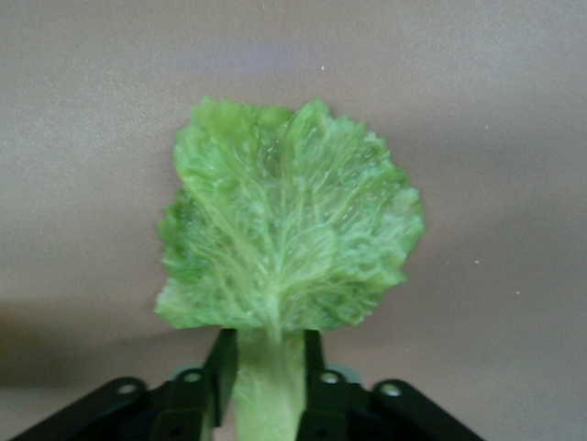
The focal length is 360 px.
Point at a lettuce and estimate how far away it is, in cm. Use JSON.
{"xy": [290, 227], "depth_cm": 14.3}
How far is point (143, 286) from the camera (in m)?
0.170
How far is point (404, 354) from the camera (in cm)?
18.4
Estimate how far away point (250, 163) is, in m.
0.143
